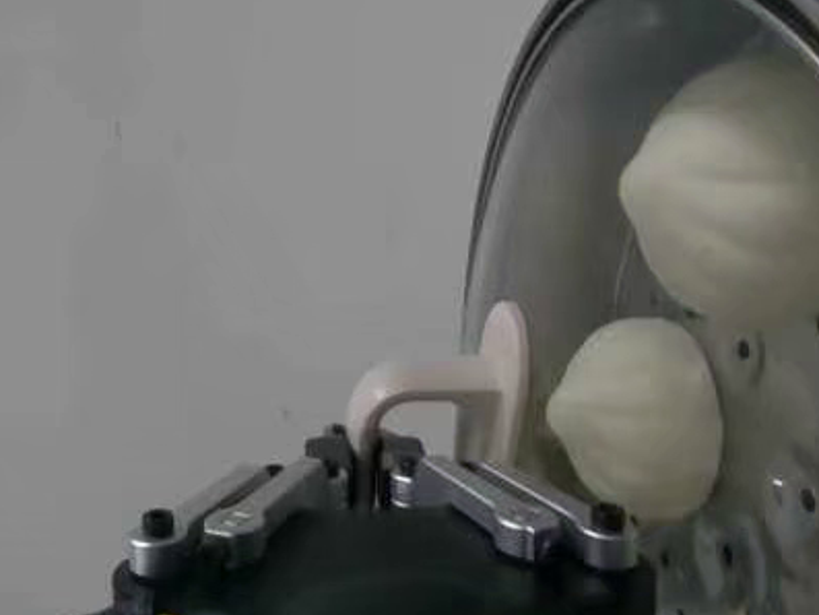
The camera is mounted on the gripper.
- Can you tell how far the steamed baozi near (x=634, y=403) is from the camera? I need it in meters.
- 0.236 meters.
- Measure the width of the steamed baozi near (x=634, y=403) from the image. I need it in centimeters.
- 5.9 centimeters.
